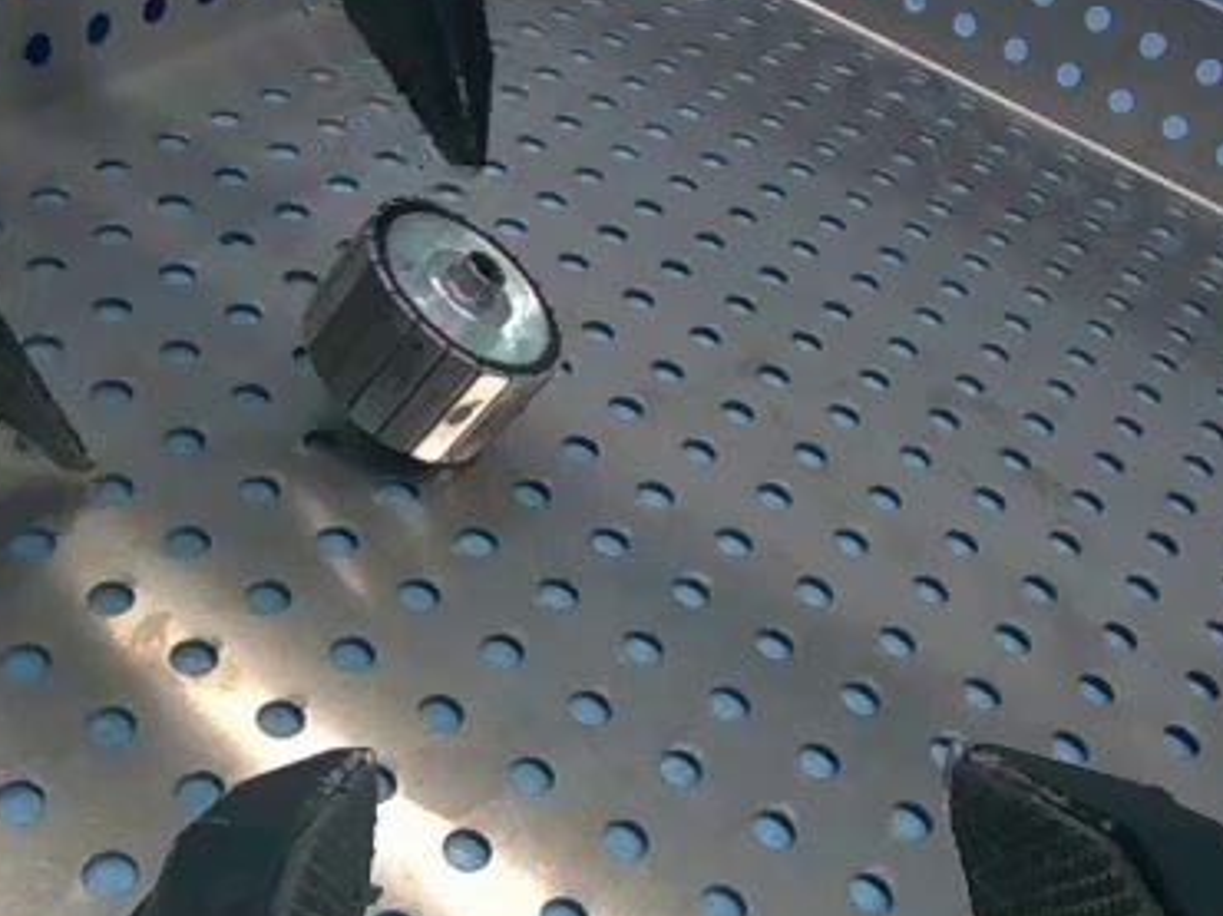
Estimate the metal roller located at (431,329)'s real width, not how big it looks in the image. In inches, please. -> Roughly 1.5 inches
